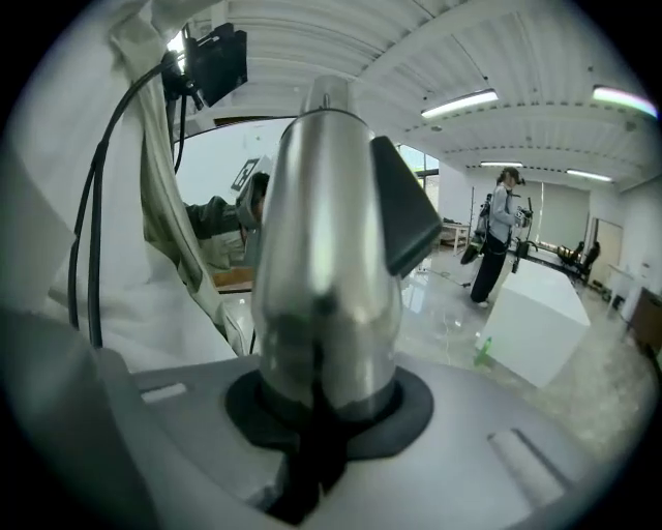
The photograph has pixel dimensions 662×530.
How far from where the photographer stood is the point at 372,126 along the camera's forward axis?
93.31 inches

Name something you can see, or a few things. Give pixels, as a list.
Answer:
- person [494,248]
